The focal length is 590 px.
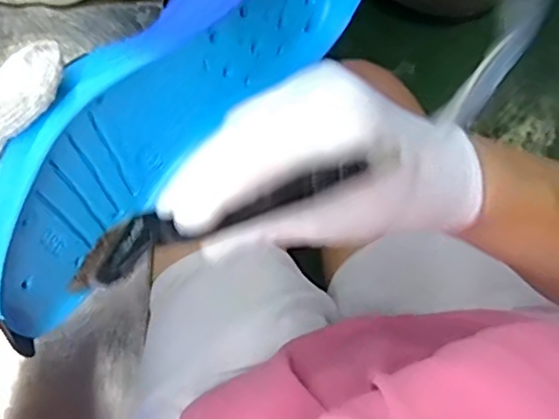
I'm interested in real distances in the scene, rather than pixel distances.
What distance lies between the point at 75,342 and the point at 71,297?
0.729 feet

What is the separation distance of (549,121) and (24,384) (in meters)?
1.402

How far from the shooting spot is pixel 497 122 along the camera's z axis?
4.995ft

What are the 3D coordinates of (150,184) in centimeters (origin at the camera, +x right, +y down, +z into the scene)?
(-6.8, -1.3, 30.1)

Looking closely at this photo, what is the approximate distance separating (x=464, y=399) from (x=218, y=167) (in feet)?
0.473

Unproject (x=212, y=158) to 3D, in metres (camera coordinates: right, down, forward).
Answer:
(-0.032, -0.023, 0.266)

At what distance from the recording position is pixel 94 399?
478 mm

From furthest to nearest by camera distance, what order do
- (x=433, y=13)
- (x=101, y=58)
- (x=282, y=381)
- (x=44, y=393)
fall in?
(x=433, y=13)
(x=44, y=393)
(x=282, y=381)
(x=101, y=58)

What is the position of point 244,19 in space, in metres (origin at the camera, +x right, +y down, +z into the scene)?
(-0.019, -0.094, 0.299)

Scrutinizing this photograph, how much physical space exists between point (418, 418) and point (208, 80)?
181 millimetres

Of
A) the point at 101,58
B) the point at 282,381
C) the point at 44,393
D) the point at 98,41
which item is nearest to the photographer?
the point at 101,58

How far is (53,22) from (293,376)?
392 millimetres

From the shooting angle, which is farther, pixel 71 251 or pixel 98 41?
pixel 98 41

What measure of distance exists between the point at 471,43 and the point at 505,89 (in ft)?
0.438

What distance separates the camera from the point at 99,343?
0.489 metres

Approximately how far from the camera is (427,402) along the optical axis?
282mm

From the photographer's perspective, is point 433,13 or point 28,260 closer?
point 28,260

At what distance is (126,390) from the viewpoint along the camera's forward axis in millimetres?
472

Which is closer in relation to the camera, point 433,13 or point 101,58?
point 101,58

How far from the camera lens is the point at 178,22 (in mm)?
269

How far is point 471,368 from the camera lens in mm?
296

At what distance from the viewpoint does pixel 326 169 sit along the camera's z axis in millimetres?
241

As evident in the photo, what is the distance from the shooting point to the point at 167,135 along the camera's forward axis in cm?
29.7
